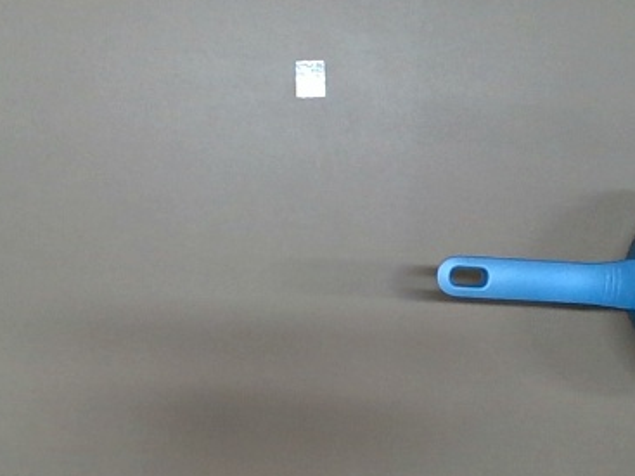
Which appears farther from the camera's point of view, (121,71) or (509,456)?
(509,456)

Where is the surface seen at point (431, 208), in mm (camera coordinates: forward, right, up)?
(582, 96, 25)

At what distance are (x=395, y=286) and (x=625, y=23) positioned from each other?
290 mm

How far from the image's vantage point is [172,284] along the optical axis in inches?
22.85

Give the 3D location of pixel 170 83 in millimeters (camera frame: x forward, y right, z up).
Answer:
(566, -126, 131)

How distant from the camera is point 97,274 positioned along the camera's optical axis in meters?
0.577

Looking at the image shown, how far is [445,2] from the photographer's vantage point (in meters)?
0.567

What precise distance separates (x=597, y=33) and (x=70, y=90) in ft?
1.467

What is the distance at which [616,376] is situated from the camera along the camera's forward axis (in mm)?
600

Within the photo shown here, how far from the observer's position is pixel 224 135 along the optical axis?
0.571m

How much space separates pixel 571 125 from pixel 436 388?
0.827 ft

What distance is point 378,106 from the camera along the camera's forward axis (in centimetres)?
57.3

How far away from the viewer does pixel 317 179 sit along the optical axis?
0.577 meters

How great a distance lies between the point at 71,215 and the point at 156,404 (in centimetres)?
18.3

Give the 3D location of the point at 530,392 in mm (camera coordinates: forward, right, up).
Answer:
(599, 185, -135)

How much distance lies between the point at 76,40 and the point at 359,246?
0.299m

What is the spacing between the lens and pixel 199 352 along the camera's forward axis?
0.587 metres

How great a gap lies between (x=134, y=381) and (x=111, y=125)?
0.226 meters

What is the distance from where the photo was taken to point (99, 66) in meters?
0.562

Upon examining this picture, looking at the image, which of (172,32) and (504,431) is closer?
(172,32)
